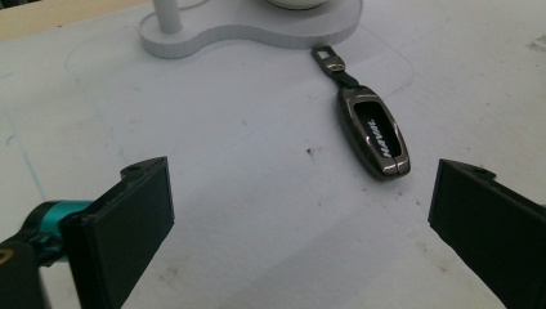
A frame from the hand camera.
So how far is the fob at (x=372, y=130) from pixel (x=206, y=86)?
(1) 370 millimeters (2) 232 millimeters (3) 145 millimeters (4) 91 millimeters
Answer: (3) 145 millimeters
depth of pixel (x=486, y=224)
(1) 44 millimeters (2) 75 millimeters
Answer: (2) 75 millimeters
Could you figure out which of pixel (x=166, y=242) and the fob at (x=372, y=130) is farther away?
(1) pixel (x=166, y=242) (2) the fob at (x=372, y=130)
Answer: (2) the fob at (x=372, y=130)
Pixel (x=245, y=52) vs pixel (x=228, y=121): is the first one nearer the camera?
(1) Yes (2) No
Answer: (2) No
What's the depth of pixel (x=206, y=86) in this frame?
(1) 246 millimeters (2) 119 millimeters
Answer: (1) 246 millimeters
how far away is pixel (x=166, y=242) from pixel (x=486, y=224)
(1) 162 millimeters (2) 93 millimeters
Answer: (1) 162 millimeters
Pick the farther one: pixel (x=416, y=264) or pixel (x=457, y=135).
(1) pixel (x=416, y=264) (2) pixel (x=457, y=135)
Answer: (2) pixel (x=457, y=135)
